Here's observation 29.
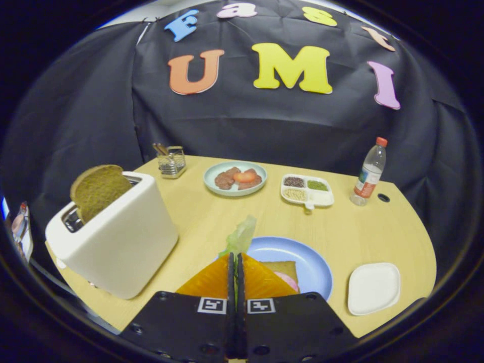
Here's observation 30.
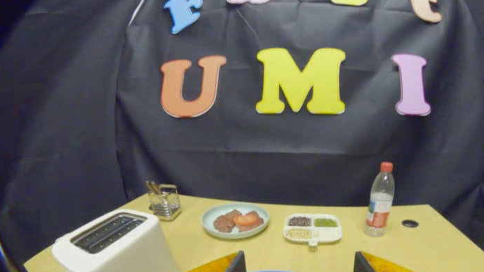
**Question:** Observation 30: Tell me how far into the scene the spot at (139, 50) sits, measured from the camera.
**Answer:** 39.6 in

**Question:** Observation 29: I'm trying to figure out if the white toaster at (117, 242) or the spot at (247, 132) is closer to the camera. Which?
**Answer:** the white toaster at (117, 242)

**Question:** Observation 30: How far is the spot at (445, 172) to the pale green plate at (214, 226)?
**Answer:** 37.4 in

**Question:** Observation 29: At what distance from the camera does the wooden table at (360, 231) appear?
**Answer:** 12.2 in

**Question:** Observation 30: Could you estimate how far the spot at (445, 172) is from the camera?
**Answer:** 25.5 in

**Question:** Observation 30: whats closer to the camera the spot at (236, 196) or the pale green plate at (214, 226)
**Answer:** the pale green plate at (214, 226)

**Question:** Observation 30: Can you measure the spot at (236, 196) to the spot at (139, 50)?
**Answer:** 38.6 in

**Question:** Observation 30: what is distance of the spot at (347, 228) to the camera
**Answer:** 21.3 in

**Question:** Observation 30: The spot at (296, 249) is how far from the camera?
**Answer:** 18.3 in

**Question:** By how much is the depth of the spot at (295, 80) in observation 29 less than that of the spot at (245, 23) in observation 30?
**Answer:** 13.6 in

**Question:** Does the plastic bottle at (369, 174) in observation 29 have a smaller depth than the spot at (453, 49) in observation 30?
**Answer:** yes

